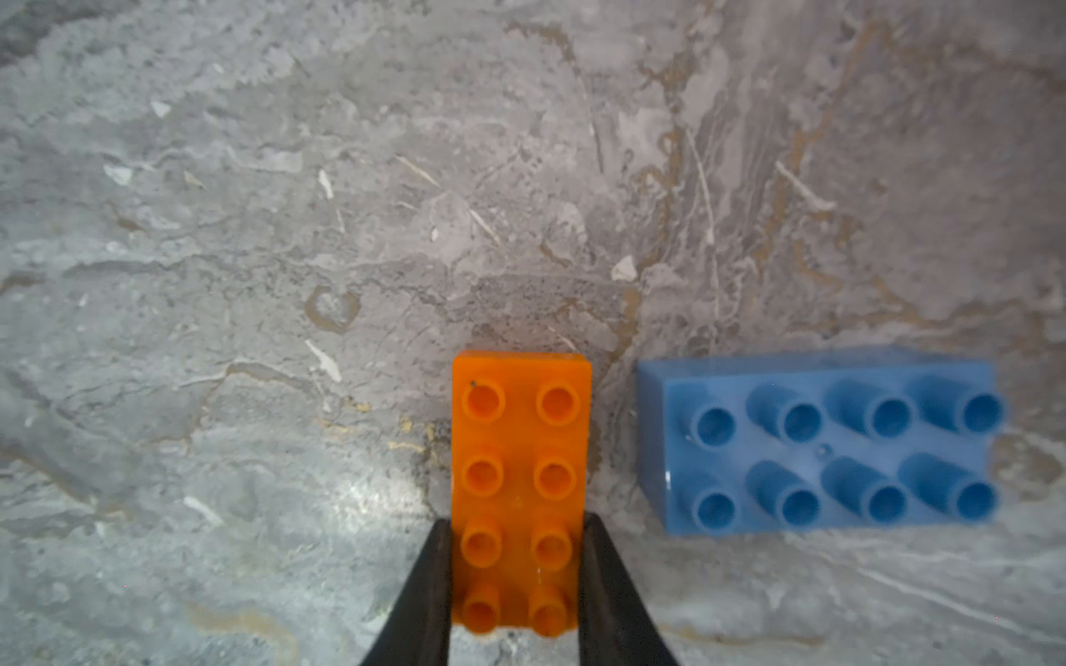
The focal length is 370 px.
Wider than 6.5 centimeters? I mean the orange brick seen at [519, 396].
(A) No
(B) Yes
A
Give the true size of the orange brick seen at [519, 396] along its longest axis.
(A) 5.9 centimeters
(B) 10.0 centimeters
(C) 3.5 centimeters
A
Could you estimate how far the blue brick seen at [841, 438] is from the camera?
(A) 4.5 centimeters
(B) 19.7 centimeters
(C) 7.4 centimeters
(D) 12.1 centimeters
C
